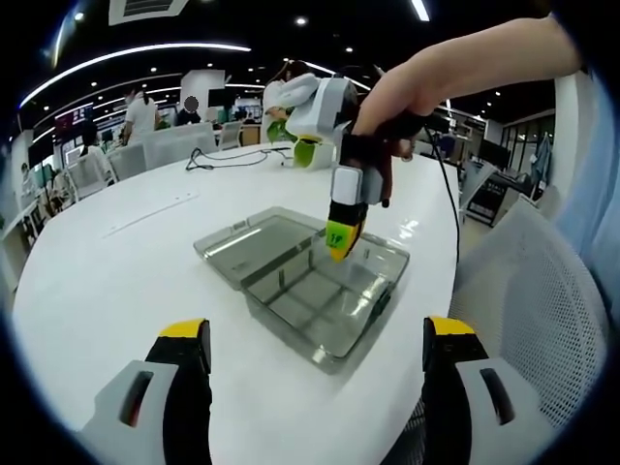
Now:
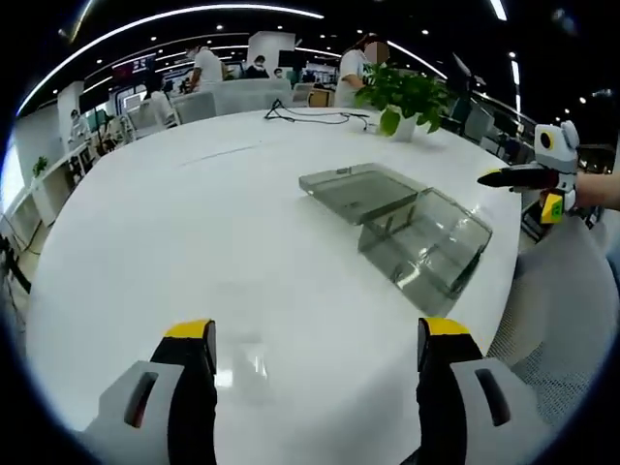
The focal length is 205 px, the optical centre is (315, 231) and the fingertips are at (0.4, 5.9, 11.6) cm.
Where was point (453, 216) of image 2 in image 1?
[360, 249]
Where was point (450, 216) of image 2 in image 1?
[357, 250]
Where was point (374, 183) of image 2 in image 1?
[272, 231]
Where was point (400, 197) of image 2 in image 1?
[291, 246]
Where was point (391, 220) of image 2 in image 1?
[283, 274]
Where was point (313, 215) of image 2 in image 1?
[210, 281]
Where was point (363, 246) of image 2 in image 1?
[256, 308]
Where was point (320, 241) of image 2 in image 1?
[214, 309]
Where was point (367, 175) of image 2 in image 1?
[266, 223]
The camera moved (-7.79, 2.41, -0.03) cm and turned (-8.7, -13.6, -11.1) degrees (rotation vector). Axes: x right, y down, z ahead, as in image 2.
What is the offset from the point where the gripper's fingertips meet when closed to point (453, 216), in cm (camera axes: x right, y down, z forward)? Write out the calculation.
In image 1: (360, 249)
Lens distortion: too large to triangulate
Estimated depth ≈ 24.5 cm
Right of the camera ≈ 20.0 cm
Down from the camera ≈ -2.1 cm
Offset = (right, down, depth) − fingertips = (20.0, -2.1, 24.5) − (0.4, 5.9, 11.6) = (19.6, -8.0, 12.9) cm
If I closed now, would that point be between the fingertips? no
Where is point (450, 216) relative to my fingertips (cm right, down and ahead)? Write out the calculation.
In image 1: (357, 250)
Lens distortion: too large to triangulate
Estimated depth ≈ 24.9 cm
Right of the camera ≈ 19.7 cm
Down from the camera ≈ -2.2 cm
Offset = (right, down, depth) − fingertips = (19.7, -2.2, 24.9) − (0.4, 5.9, 11.6) = (19.3, -8.1, 13.3) cm
If I closed now, would that point be between the fingertips? no
